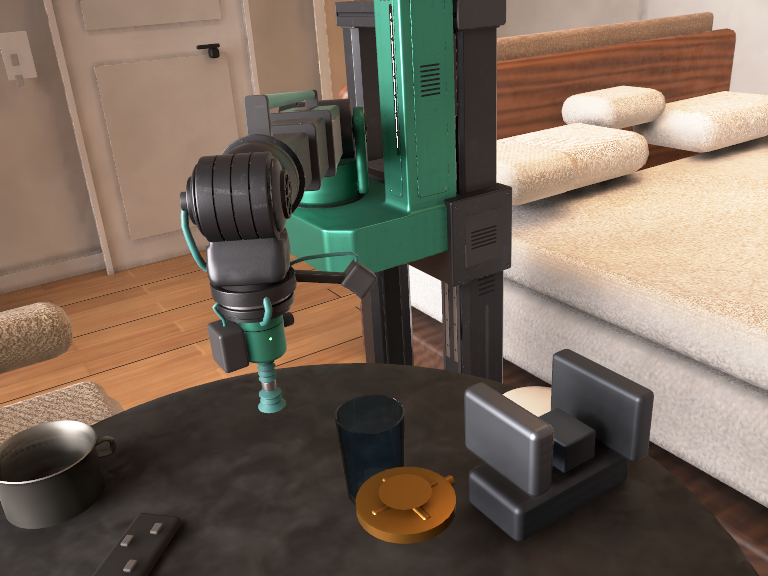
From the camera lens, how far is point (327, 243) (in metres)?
1.223

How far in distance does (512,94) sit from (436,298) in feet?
3.039

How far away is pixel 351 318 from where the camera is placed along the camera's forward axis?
3006 mm

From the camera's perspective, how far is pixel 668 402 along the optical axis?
1.616 meters

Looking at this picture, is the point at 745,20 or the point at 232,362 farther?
the point at 745,20

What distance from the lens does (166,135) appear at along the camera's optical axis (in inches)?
141.58

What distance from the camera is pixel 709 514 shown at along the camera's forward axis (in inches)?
27.67

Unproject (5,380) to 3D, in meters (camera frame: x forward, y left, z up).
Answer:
(2.694, 1.444, -0.353)

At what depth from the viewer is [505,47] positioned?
2708 millimetres

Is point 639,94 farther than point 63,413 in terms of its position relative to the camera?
Yes

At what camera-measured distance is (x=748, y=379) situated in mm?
1461

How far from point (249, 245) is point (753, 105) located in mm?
2787

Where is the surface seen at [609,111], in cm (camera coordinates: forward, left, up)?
(260.1, -83.1, 65.0)

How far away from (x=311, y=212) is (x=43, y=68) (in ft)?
8.791

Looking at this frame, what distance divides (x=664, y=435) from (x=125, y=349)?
2.099 meters

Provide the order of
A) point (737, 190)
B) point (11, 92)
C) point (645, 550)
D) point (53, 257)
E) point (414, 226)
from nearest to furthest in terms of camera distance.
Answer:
point (645, 550)
point (414, 226)
point (737, 190)
point (11, 92)
point (53, 257)

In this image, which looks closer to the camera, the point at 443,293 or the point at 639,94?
the point at 443,293

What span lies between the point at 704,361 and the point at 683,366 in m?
0.052

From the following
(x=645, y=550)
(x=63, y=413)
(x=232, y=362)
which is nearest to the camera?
(x=232, y=362)

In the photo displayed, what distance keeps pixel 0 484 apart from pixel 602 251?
1551 millimetres

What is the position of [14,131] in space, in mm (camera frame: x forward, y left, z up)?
(3365, 1762, 746)

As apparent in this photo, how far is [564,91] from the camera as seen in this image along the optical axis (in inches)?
112.53

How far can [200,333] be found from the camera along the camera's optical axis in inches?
116.63
